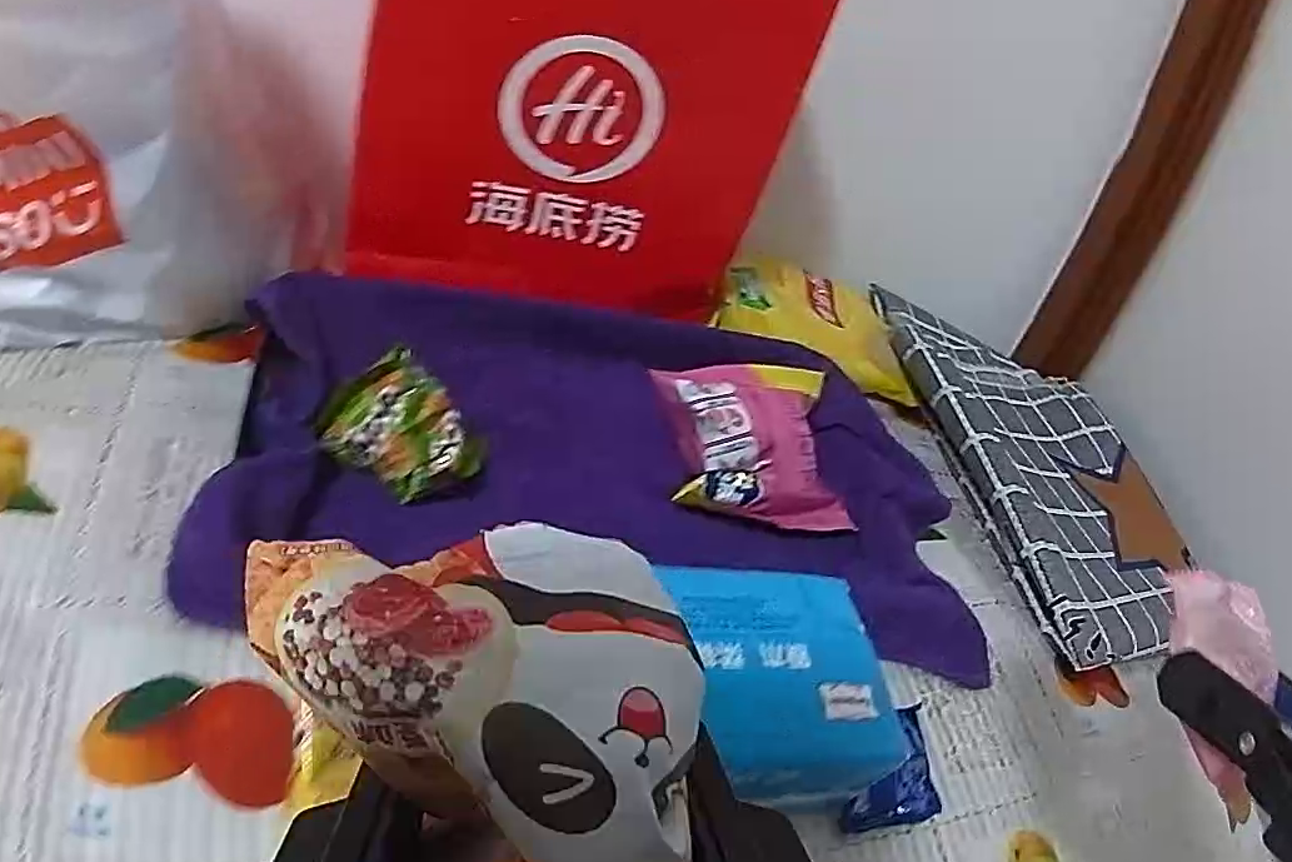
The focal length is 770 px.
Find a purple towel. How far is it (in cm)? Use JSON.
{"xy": [563, 404], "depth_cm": 42.6}
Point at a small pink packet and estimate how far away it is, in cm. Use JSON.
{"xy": [737, 415], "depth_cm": 36.4}
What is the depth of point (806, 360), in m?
0.465
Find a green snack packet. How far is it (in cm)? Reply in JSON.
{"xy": [397, 427], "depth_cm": 32.5}
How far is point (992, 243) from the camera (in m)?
0.588
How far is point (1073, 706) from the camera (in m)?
0.369
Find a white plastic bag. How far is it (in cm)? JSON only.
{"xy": [35, 93], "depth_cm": 24.0}
